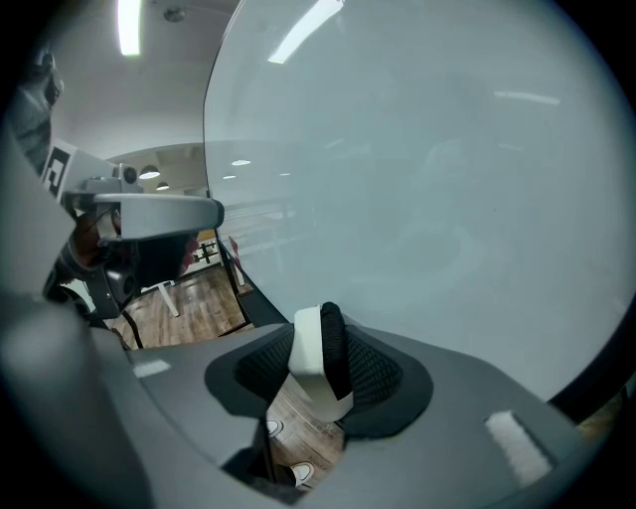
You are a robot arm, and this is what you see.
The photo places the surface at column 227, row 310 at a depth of 134.6 centimeters.
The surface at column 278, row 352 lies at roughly 8.3 centimeters from the camera.
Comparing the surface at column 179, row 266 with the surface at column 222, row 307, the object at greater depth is the surface at column 222, row 307.
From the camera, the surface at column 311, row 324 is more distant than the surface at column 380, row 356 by 4.4 centimeters.
